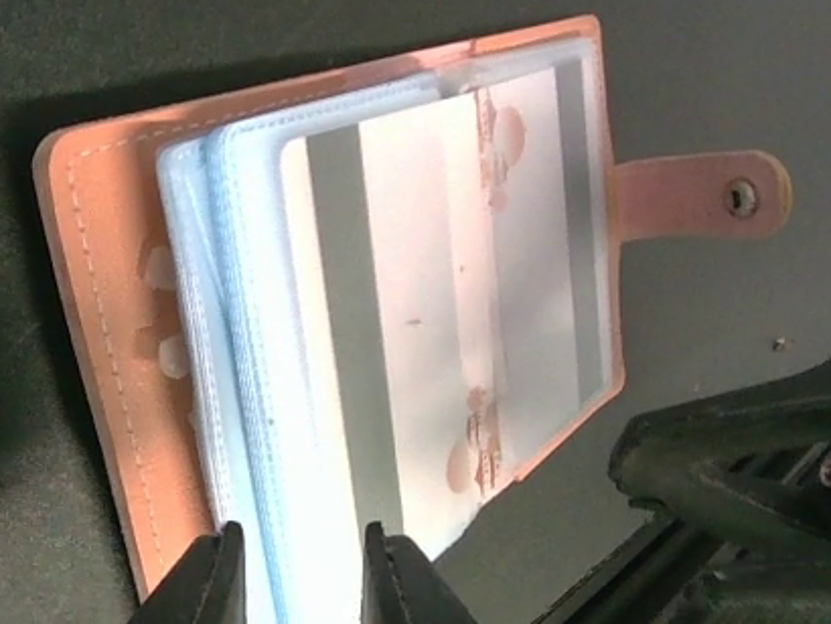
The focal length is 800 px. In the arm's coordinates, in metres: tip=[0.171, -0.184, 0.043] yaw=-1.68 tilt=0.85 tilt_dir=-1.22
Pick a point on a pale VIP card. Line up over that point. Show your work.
Pale VIP card: pixel (452, 258)
Spot straight below the gripper: (156, 507)
Gap right in the picture: about 0.066 m
Gap up in the picture: about 0.035 m
Picture right, in the arm's axes = (cos(yaw), sin(yaw)) = (cos(-1.68), sin(-1.68)) = (-0.109, -0.994)
Picture up, in the arm's axes = (-sin(yaw), cos(yaw)) = (0.994, -0.109)
Move = gap right * picture right + gap up * picture up = 0.066 * (-0.109, -0.994) + 0.035 * (0.994, -0.109) = (0.028, -0.069) m
Target = tip + move = (0.171, -0.184) + (0.028, -0.069) = (0.199, -0.253) m
Length of the move = sqrt(0.028^2 + (-0.069)^2) = 0.074 m
Lined up to begin with (within 0.02 m)? 0.074 >= 0.02, so no
